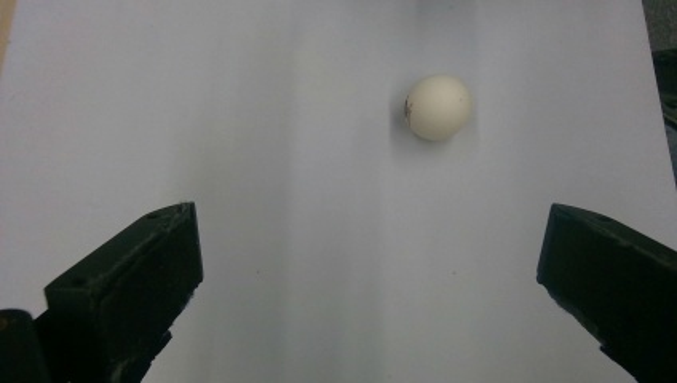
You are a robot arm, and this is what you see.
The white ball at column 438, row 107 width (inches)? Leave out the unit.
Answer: 1.5
